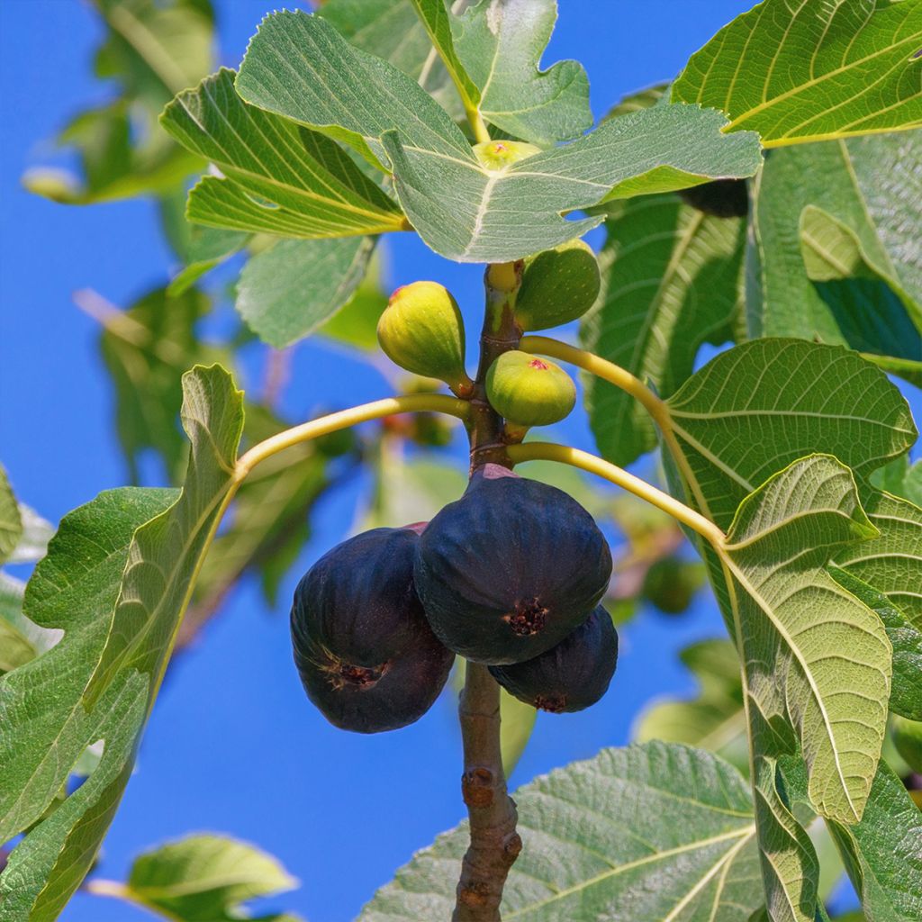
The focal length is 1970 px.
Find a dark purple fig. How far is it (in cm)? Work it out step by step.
Location: (367, 635)
Edges: (357, 535), (376, 732)
Apparent size = √((376 − 357)² + (732 − 535)²) = 198 px
Actual size ≈ 4.8 cm
Depth = focal length × actual size ÷ apparent size = 1970 × 4.8 ÷ 198 = 47.8 cm
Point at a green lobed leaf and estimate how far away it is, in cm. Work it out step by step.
Location: (451, 164)
Edges: (237, 86), (754, 171)
Apparent size = √((754 − 237)² + (171 − 86)²) = 524 px
Actual size ≈ 11.7 cm
Depth = focal length × actual size ÷ apparent size = 1970 × 11.7 ÷ 524 = 44.0 cm
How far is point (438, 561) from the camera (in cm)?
45.4
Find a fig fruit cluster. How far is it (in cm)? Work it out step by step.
Location: (460, 606)
Edges: (294, 650), (610, 567)
Apparent size = √((610 − 294)² + (650 − 567)²) = 327 px
Actual size ≈ 7.8 cm
Depth = focal length × actual size ÷ apparent size = 1970 × 7.8 ÷ 327 = 47.0 cm
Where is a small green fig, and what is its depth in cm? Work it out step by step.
Location: (426, 334)
Edges: (398, 288), (462, 395)
Apparent size = √((462 − 398)² + (395 − 288)²) = 125 px
Actual size ≈ 3.1 cm
Depth = focal length × actual size ÷ apparent size = 1970 × 3.1 ÷ 125 = 48.9 cm
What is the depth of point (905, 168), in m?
0.676
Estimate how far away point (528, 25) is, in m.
0.566
